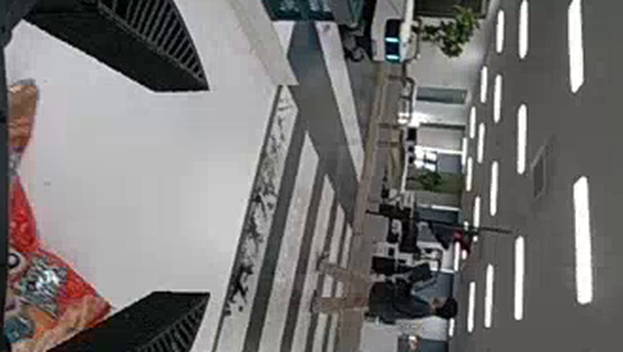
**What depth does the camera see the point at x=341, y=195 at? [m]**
5.53

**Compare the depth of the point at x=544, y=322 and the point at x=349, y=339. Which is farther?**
point at x=349, y=339

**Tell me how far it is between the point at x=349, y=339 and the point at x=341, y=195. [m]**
2.77

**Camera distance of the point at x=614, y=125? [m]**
3.47

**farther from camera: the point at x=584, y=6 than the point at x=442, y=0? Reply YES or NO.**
NO.

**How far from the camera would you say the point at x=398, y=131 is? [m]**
7.98

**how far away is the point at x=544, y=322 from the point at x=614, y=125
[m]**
2.54

